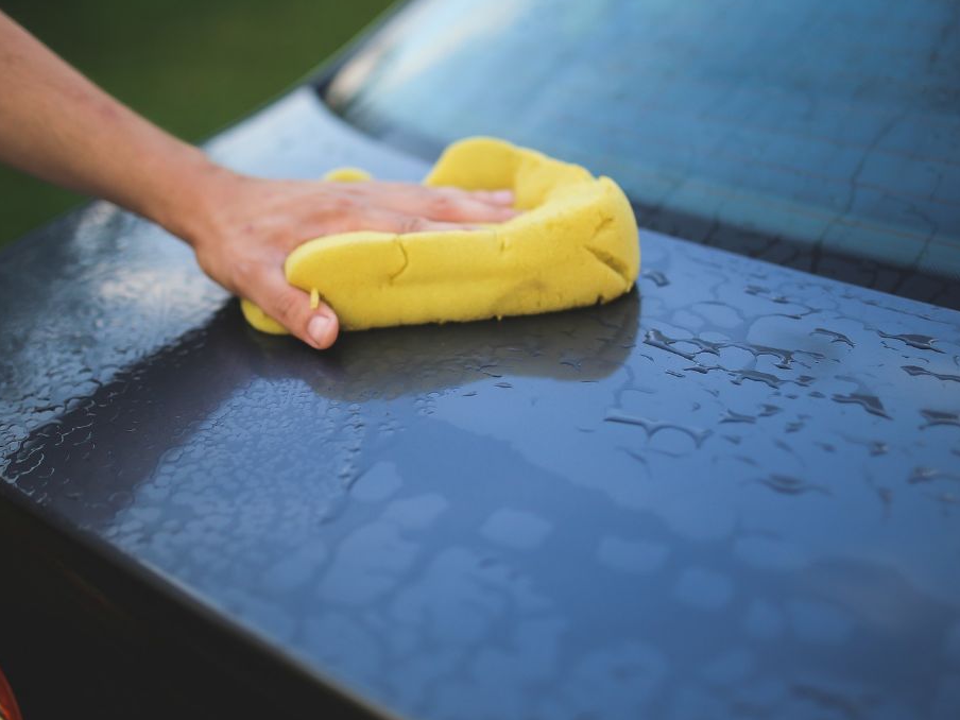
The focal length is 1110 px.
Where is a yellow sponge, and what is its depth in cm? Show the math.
Pixel: (485, 257)
Edges: (241, 304), (635, 217)
Size in pixels = √((635 - 241)² + (304 - 217)²) = 403 px
True size ≈ 20.0 cm
Depth = focal length · true size / size in pixels = 1110 · 20.0 / 403 = 55.1 cm
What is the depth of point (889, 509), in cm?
42.1
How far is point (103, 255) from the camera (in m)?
0.633
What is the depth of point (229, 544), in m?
0.427
